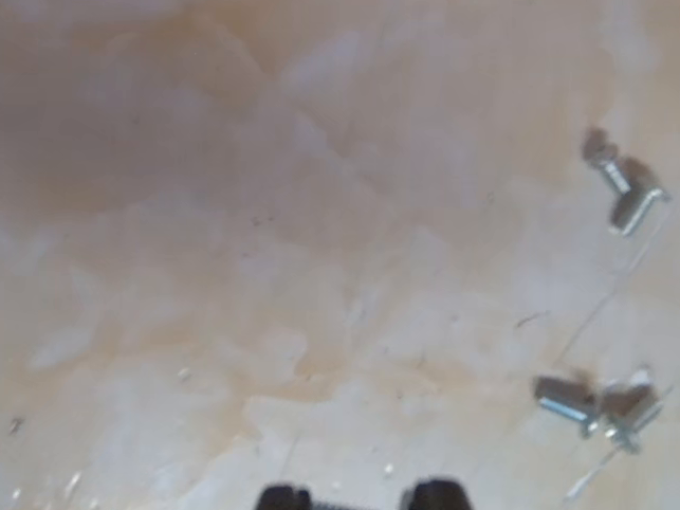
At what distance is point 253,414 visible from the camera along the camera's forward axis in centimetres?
19.9

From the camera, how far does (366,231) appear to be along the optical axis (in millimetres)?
197

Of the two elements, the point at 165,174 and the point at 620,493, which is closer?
the point at 165,174

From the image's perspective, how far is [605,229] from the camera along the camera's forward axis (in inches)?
8.00

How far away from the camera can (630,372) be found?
8.18 inches

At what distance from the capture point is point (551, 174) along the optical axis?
200mm

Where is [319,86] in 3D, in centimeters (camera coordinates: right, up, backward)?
(-0.5, 4.4, -19.2)

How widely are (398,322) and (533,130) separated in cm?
6.3

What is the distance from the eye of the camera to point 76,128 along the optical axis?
0.187 m

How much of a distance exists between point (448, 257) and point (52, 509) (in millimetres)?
119

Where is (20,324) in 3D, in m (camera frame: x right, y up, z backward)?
(-0.082, -0.015, -0.191)

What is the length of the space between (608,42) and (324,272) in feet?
0.335

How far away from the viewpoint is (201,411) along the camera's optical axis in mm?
197

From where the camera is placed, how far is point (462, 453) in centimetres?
20.5

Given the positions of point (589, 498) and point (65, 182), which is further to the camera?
point (589, 498)

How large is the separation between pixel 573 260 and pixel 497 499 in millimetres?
64

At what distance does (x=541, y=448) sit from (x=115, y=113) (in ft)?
0.473

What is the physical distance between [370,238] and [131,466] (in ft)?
0.271

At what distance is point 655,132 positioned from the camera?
20.2 cm

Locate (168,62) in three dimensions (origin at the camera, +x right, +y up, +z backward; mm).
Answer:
(-46, 49, -188)
